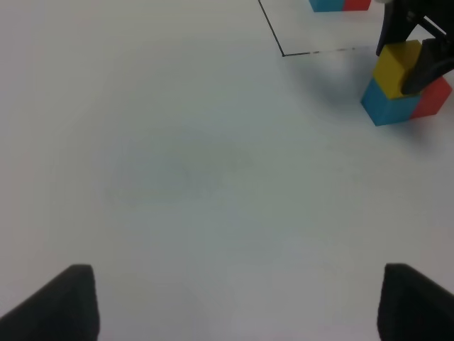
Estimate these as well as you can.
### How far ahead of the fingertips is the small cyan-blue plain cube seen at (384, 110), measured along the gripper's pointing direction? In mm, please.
Approximately 338 mm.

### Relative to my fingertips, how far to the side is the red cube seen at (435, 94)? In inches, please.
Right by 8.3 in.

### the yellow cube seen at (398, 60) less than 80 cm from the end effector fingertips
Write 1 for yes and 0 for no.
1

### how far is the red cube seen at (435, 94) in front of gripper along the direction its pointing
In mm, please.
Approximately 344 mm.

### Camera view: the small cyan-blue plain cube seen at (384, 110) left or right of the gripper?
Right.

